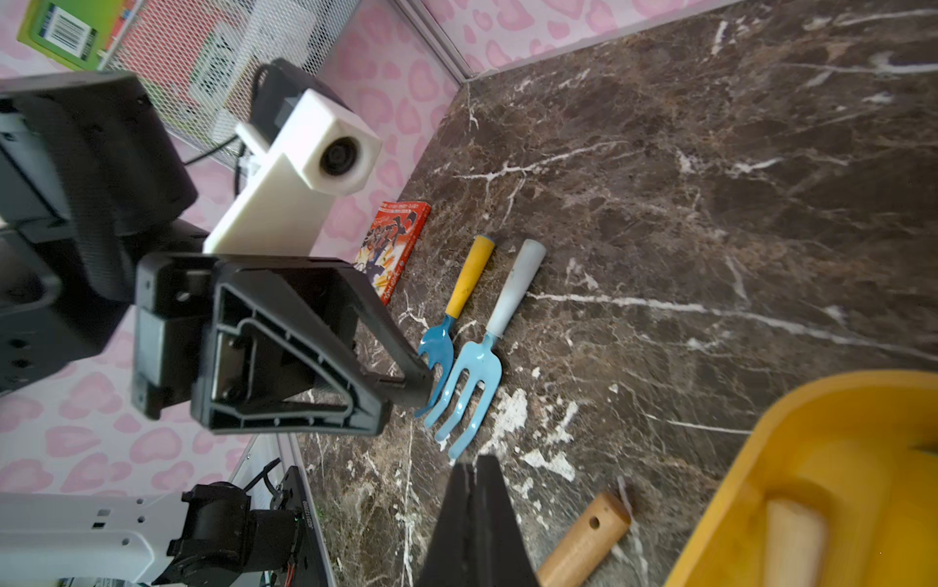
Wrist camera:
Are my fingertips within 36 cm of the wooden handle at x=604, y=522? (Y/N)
Y.

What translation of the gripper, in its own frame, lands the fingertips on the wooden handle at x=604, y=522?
Right 8.3 cm, then down 12.5 cm, then forward 6.5 cm.

